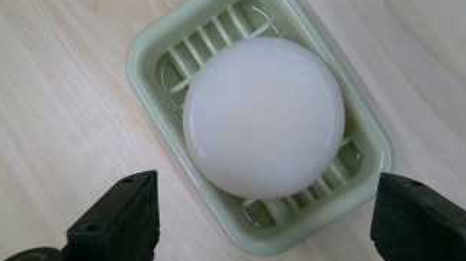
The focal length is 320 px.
(1) Tell me how wide the white ball at <263, 105> is.
Solution: about 6.2 centimetres
(2) Tell me the distance from the camera to the pale green slotted tray at <218, 18>.
Solution: about 15.6 centimetres
